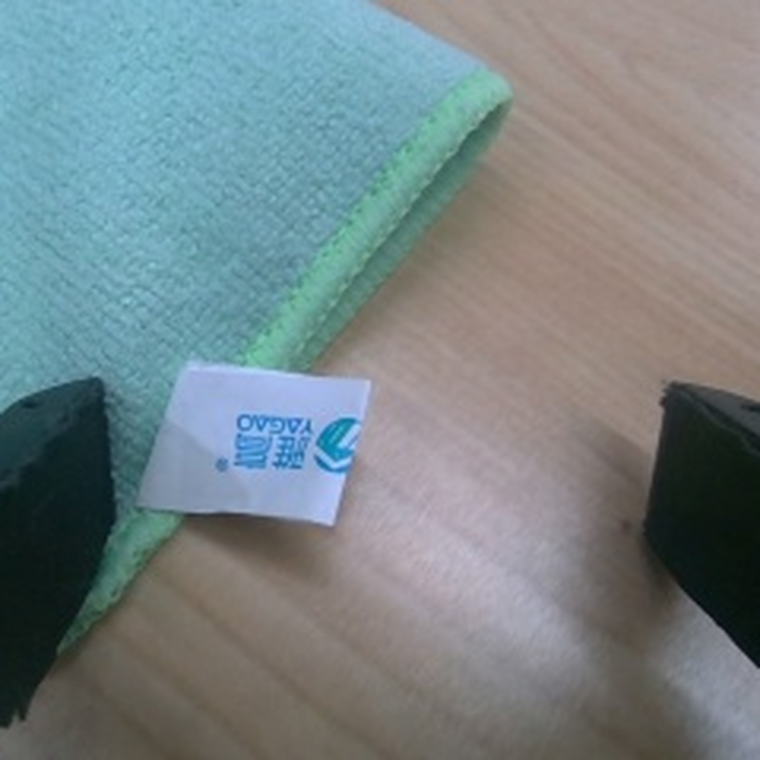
On screen, must the towel near <26, 197> move down or up to reach the small white tag?
Answer:
down
I'm curious, is the small white tag wider than 4cm?
Answer:
no
quick one: does the towel near <26, 197> move right or left to get to the small white tag?
Answer:
right
